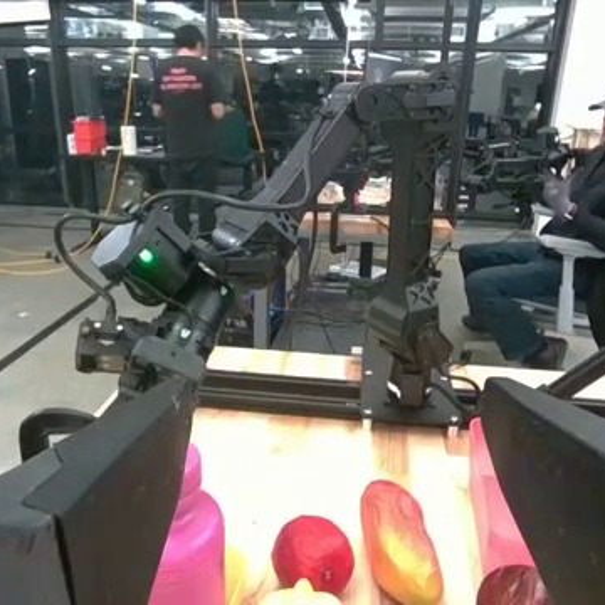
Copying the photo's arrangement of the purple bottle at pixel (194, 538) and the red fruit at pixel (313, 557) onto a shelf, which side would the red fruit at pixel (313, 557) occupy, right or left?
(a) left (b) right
(b) right
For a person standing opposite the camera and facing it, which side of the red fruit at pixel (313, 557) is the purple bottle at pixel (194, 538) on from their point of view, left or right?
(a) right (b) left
(a) right
